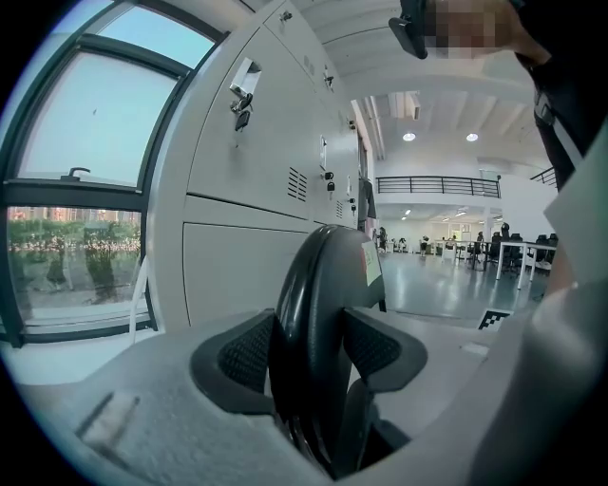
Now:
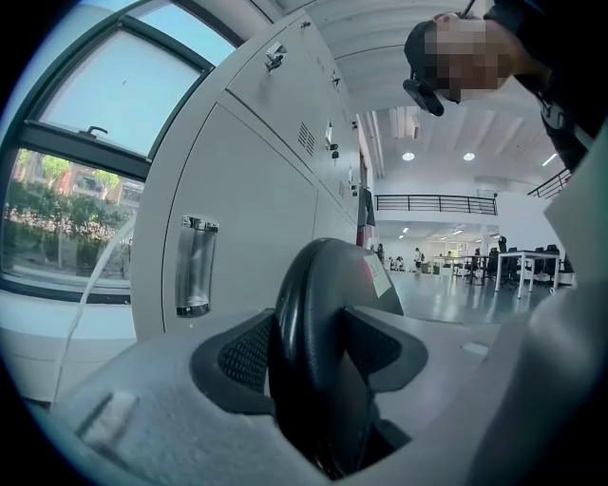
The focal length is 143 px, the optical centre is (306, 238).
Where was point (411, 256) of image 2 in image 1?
[415, 238]
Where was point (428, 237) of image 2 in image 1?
[431, 218]
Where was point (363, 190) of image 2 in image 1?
[363, 183]
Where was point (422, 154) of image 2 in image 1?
[423, 134]
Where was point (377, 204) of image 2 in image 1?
[378, 187]
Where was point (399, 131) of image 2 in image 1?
[398, 111]
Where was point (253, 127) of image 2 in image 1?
[234, 222]
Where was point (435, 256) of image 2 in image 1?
[438, 240]
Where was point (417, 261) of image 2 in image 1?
[420, 243]
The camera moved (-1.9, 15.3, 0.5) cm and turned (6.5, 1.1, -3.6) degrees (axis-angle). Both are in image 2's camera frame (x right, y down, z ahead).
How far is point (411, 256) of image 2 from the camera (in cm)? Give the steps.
In image 1: (415, 238)
Lens distortion: too large to triangulate
Depth by eye ≈ 618.9 cm
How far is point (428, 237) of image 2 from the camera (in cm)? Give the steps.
In image 1: (431, 218)
Lens distortion: too large to triangulate
Depth by eye ≈ 567.8 cm
